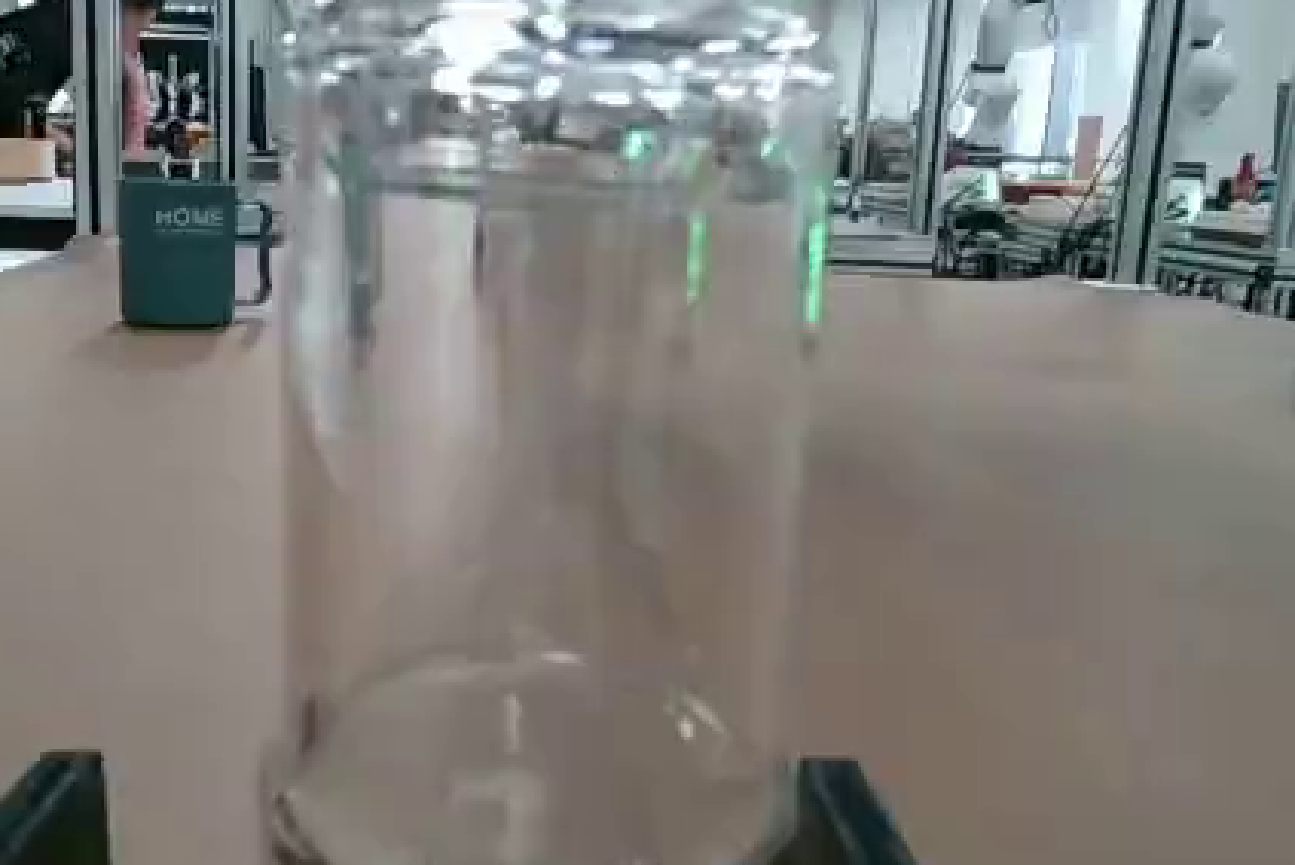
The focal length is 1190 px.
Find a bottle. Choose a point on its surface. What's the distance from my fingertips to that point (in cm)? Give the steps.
Where the fingertips would meet: pixel (458, 771), depth ≈ 15.6 cm
Bottle: pixel (566, 96), depth ≈ 10.5 cm
Forward = object depth − fingertip depth = 10.5 − 15.6 = -5.1 cm
Right of the fingertips ≈ 1.2 cm
Down from the fingertips ≈ -7.6 cm
Straight-line distance = √(forward² + right² + down²) = √((-5.1)² + 1.2² + (-7.6)²) = 9.2 cm
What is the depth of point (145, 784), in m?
0.254
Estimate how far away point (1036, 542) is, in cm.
44.2
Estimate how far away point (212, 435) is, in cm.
54.4
